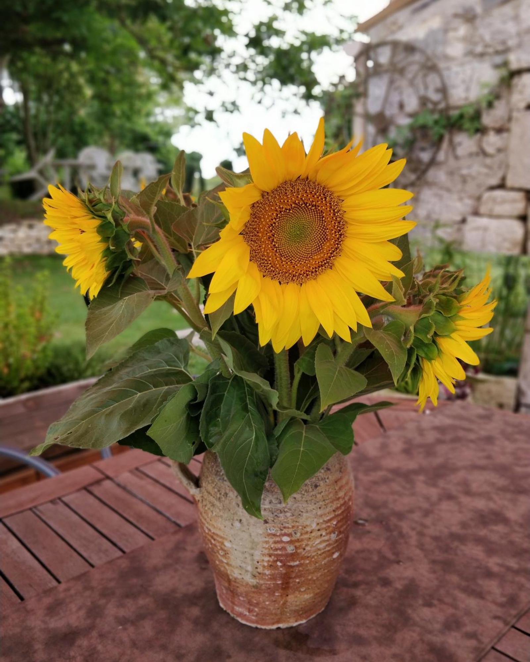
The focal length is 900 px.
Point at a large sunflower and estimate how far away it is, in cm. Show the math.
Pixel: (307, 238)
Edges: (255, 317), (379, 145)
Size in the image = √((379 − 255)² + (317 − 145)²) = 212 px
Physical size ≈ 15.6 cm
Depth = focal length × physical size ÷ size in the image = 900 × 15.6 ÷ 212 = 66.2 cm
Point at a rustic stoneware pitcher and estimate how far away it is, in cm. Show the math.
Pixel: (275, 543)
Edges: (175, 471), (336, 577)
Size in the image = √((336 − 175)² + (577 − 471)²) = 193 px
Physical size ≈ 16.8 cm
Depth = focal length × physical size ÷ size in the image = 900 × 16.8 ÷ 193 = 78.3 cm
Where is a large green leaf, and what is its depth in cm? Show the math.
Pixel: (122, 397)
Edges: (32, 454), (188, 349)
Size in the image = √((188 − 32)² + (454 − 349)²) = 188 px
Physical size ≈ 15.8 cm
Depth = focal length × physical size ÷ size in the image = 900 × 15.8 ÷ 188 = 75.6 cm
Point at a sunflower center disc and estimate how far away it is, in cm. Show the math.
Pixel: (295, 231)
Edges: (263, 274), (326, 188)
Size in the image = √((326 − 263)² + (274 − 188)²) = 107 px
Physical size ≈ 7.9 cm
Depth = focal length × physical size ÷ size in the image = 900 × 7.9 ÷ 107 = 66.4 cm
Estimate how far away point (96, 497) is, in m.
1.113
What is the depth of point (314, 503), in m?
0.770
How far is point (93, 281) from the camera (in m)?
0.708
